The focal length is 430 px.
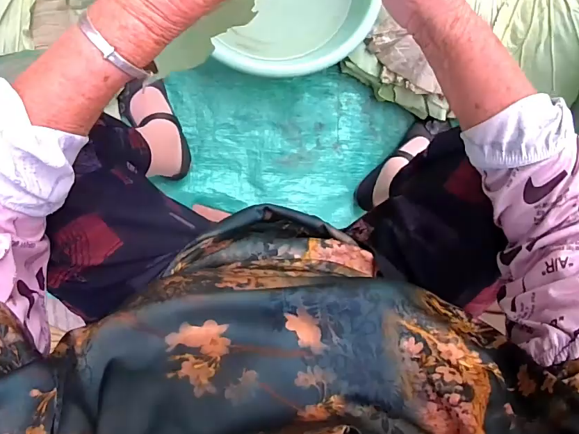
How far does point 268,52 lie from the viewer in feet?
2.330

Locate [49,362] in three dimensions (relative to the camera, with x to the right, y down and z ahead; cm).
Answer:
(-12.3, 8.2, 19.2)

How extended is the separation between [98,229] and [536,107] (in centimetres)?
36.9

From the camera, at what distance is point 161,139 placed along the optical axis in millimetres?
624

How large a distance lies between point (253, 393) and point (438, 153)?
286 millimetres

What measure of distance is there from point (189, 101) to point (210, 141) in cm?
7.8

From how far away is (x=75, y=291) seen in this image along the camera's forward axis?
0.364 m

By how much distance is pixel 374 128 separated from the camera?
0.757 m

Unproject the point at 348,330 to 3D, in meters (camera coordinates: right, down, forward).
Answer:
(0.039, 0.075, 0.271)

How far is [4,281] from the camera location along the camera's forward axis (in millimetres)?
213

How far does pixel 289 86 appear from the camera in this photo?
707 mm

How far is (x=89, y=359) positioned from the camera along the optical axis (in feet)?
0.743

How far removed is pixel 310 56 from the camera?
2.048 ft

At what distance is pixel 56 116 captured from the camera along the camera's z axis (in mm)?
221

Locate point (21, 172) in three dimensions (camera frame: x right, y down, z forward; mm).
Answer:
(-157, -22, 214)
